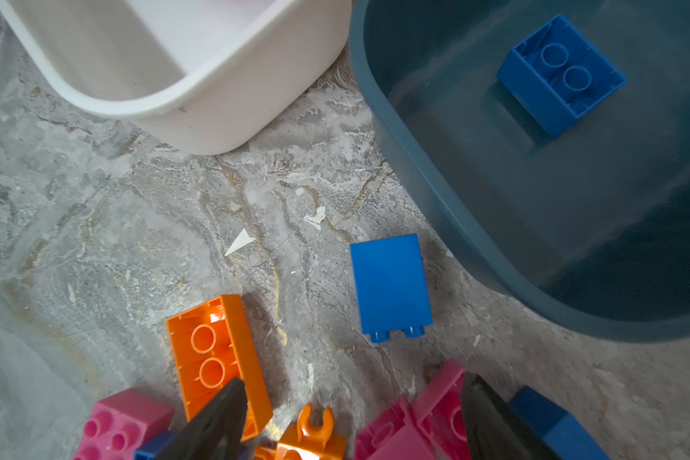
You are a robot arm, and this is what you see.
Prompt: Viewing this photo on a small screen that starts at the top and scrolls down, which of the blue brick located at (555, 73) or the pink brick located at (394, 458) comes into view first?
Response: the blue brick

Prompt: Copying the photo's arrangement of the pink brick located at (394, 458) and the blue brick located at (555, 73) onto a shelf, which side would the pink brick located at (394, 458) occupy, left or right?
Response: left

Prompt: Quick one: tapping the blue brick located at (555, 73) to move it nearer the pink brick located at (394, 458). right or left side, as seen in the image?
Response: right

